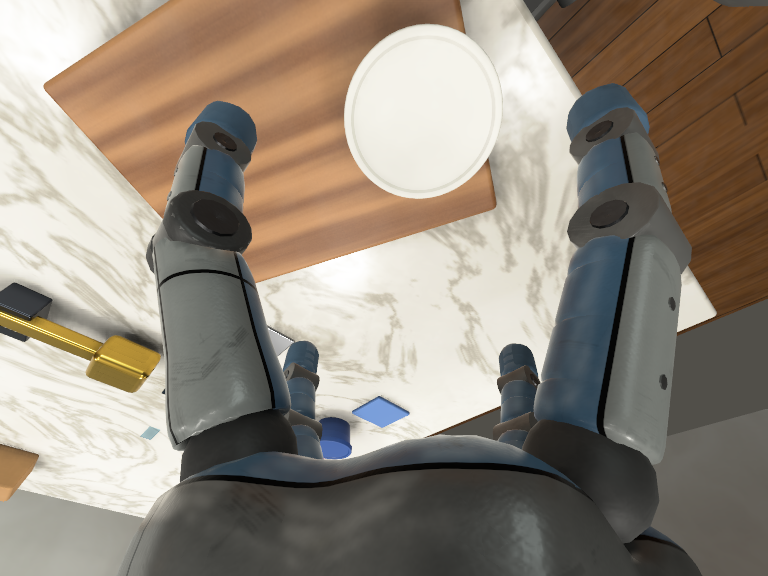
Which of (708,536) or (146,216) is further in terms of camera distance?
(708,536)

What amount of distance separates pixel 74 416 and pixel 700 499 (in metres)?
3.42

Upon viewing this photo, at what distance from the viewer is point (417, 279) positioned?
42.9 centimetres

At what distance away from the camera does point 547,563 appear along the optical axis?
0.03 metres

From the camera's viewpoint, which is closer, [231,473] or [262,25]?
[231,473]

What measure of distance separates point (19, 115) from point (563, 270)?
2.017ft

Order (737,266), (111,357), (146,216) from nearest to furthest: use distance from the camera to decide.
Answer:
(146,216), (111,357), (737,266)

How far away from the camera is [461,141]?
0.23m

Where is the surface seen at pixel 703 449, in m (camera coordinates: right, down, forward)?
(2.300, 1.162, 2.313)

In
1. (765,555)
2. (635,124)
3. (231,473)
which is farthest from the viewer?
(765,555)

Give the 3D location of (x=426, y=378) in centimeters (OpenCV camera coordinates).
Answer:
(7.6, 16.2, 57.6)

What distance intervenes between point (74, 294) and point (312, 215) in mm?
413

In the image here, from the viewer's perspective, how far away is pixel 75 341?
1.596 feet

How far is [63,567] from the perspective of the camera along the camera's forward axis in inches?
61.97

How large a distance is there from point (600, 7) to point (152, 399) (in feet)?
5.05

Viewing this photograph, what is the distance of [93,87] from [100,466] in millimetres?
1119

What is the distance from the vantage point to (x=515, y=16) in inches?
9.96

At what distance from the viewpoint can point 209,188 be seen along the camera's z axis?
0.216ft

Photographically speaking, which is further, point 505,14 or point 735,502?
point 735,502

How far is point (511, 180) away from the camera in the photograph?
1.106 feet

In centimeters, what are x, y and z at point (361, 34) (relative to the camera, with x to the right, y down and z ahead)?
(-1.8, -19.8, 25.0)

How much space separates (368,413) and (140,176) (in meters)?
0.54

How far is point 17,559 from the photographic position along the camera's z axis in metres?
1.50
